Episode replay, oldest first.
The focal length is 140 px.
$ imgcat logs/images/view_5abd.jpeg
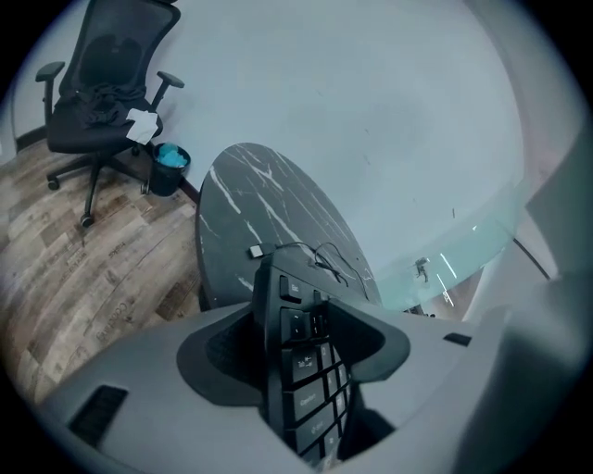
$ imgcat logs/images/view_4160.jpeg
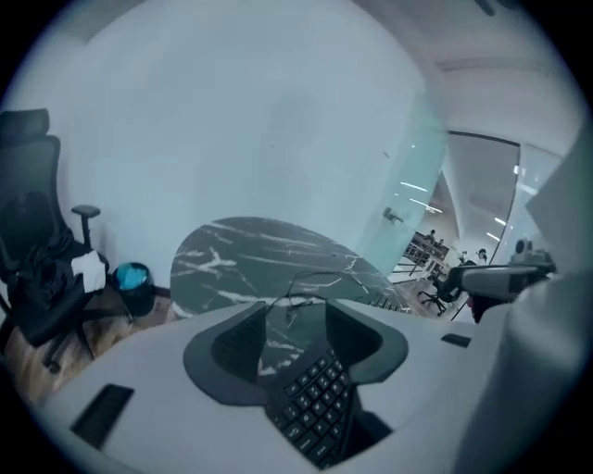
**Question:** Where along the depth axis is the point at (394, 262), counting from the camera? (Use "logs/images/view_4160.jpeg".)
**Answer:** 1.441 meters

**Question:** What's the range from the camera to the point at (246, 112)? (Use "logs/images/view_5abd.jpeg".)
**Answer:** 0.542 meters

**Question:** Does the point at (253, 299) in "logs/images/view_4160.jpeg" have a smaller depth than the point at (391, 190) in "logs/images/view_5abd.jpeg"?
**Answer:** Yes

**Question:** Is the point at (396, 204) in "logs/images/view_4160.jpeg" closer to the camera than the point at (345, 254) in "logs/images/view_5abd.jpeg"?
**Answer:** No

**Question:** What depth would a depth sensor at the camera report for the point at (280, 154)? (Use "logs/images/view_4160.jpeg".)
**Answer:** 0.655 meters

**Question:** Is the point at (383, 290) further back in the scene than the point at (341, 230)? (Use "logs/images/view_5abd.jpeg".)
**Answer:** Yes

